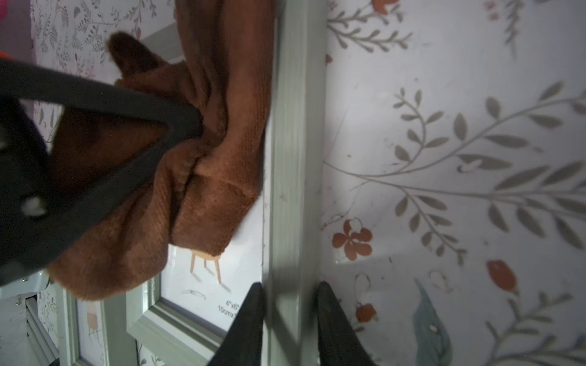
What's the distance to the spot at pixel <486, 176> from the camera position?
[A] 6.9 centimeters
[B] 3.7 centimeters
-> A
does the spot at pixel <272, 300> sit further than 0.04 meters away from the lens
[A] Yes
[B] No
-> A
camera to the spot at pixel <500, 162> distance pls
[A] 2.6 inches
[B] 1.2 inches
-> A
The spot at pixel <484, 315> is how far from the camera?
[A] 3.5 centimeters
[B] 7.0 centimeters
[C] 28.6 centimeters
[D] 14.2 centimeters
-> B
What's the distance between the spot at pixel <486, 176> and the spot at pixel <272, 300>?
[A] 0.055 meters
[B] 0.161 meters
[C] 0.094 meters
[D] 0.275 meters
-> C
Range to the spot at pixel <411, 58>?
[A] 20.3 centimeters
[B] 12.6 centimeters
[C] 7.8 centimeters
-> C
